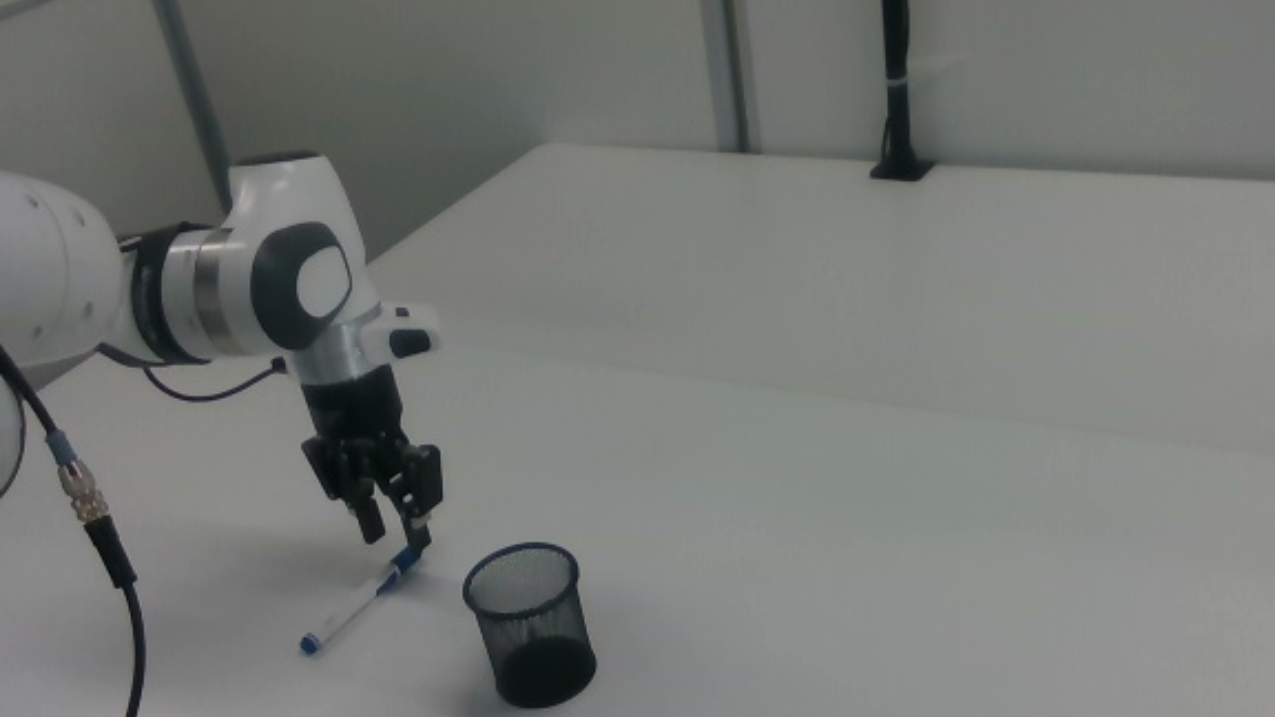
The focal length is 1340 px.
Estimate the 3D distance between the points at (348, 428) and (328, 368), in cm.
5.8
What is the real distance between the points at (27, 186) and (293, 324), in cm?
25.4
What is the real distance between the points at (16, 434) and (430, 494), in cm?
53.5
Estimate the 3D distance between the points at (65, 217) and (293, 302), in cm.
23.2
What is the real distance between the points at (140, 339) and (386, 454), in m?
0.225
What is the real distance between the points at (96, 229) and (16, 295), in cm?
7.8
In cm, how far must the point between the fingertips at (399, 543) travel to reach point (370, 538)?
2.8
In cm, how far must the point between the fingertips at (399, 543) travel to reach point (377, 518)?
3.3
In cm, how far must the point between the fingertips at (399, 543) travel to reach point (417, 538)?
3.6
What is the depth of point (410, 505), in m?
1.162
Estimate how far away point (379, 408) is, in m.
1.120
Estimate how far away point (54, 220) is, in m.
0.738
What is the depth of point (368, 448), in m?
1.145
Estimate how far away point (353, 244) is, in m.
1.068
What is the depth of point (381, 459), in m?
1.143
